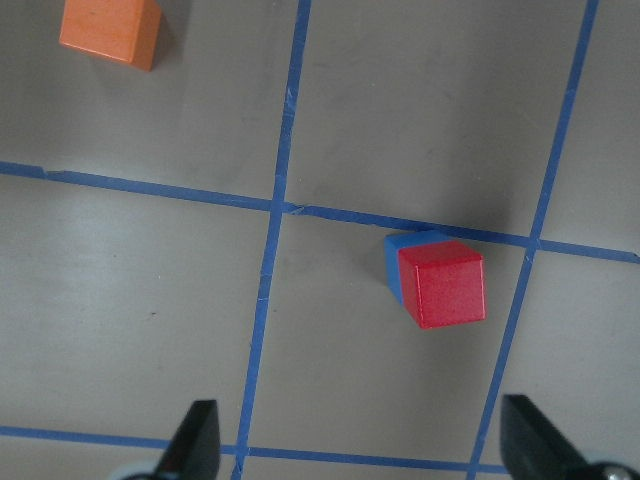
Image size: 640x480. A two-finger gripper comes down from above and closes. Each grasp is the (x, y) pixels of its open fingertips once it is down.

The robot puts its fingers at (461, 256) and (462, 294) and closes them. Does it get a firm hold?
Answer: No

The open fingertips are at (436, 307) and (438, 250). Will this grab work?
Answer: No

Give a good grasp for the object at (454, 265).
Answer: [[433, 333], [441, 222]]

